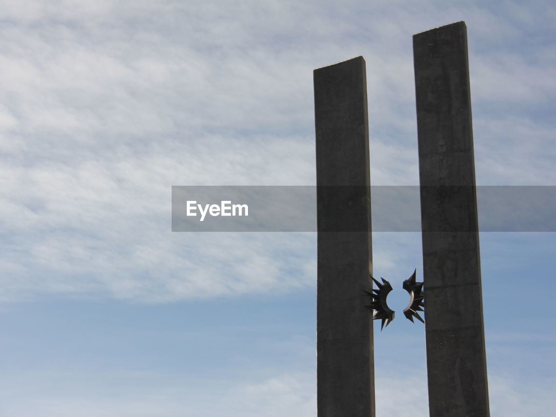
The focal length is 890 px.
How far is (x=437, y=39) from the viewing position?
16.6 meters

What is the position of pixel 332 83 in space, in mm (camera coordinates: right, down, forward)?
(1080, -2469, 17611)

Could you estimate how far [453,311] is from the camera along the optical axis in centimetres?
1546

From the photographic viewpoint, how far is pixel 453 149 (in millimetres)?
16014

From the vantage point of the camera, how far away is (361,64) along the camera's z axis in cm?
1743

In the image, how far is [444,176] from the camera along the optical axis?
15996 millimetres

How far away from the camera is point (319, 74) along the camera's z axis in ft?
58.5

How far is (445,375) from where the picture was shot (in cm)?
1528

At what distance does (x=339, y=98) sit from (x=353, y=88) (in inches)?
13.3

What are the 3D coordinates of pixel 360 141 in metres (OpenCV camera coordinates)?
(1.57, -1.29, 17.09)

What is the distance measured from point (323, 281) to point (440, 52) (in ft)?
15.7

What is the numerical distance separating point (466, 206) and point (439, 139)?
1365 mm

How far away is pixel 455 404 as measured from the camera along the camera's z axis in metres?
15.1

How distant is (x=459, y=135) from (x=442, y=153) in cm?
43

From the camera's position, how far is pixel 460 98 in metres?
16.2

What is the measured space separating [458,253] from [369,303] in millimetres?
1966

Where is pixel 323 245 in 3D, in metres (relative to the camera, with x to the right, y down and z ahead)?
(0.88, 0.71, 17.00)

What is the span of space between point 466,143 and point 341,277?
3381mm
